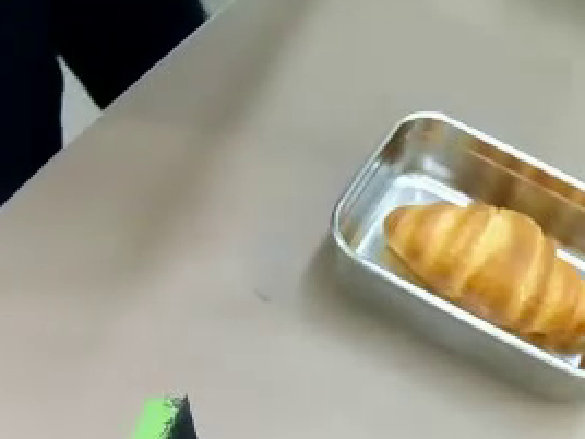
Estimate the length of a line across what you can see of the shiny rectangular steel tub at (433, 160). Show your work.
Real span ~ 12.6 cm
Edge pixels: (450, 345), (542, 165)
Apparent span = sqrt((542 - 450)**2 + (345 - 165)**2) = 202 px
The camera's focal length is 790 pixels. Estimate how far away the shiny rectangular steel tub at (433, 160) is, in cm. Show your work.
Depth = focal length * real span / apparent span = 790 * 12.6 / 202 = 49.3 cm
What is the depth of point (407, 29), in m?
0.628
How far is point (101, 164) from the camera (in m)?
0.489
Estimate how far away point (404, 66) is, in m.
0.599
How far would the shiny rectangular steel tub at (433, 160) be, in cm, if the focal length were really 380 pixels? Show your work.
Depth = focal length * real span / apparent span = 380 * 12.6 / 202 = 23.7 cm
